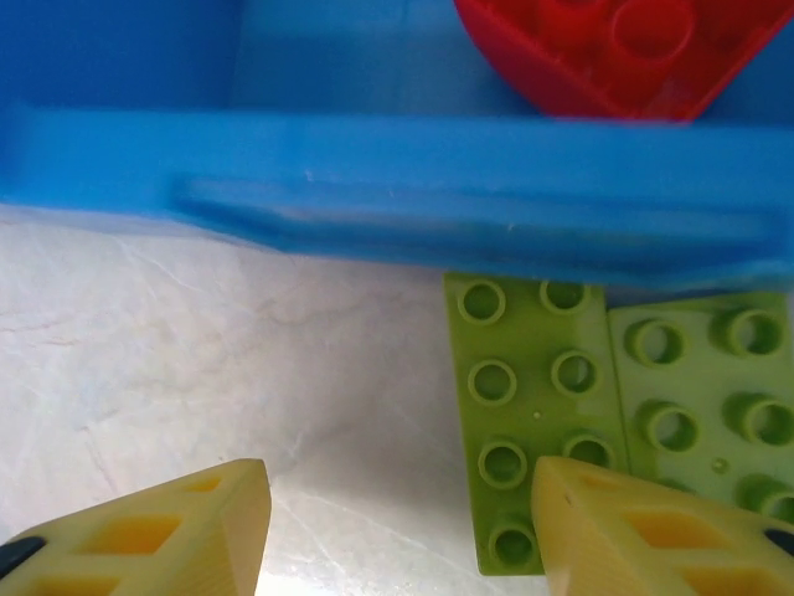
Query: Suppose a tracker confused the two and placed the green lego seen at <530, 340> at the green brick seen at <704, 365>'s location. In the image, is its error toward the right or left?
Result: right
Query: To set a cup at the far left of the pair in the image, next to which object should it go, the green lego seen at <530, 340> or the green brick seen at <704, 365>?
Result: the green lego
